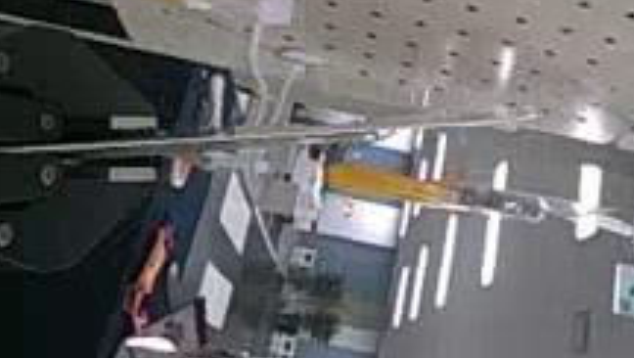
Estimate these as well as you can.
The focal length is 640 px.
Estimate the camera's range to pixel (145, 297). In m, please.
~1.643 m

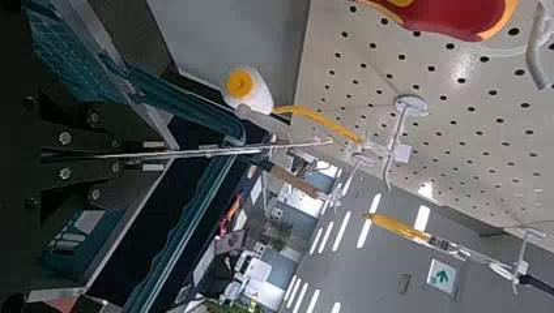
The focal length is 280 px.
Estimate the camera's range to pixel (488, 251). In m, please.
~2.440 m

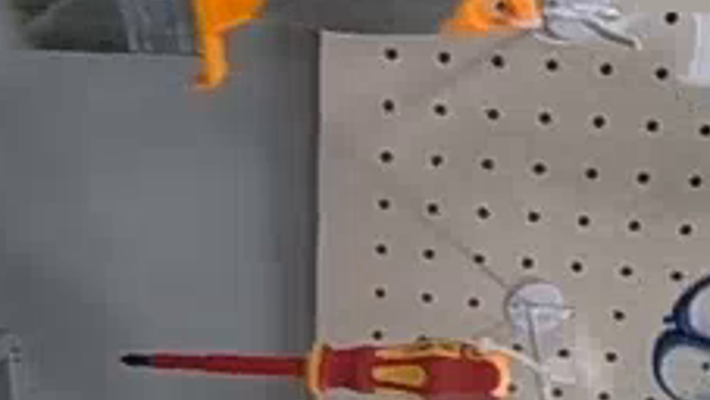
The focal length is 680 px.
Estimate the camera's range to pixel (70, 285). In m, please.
~0.489 m

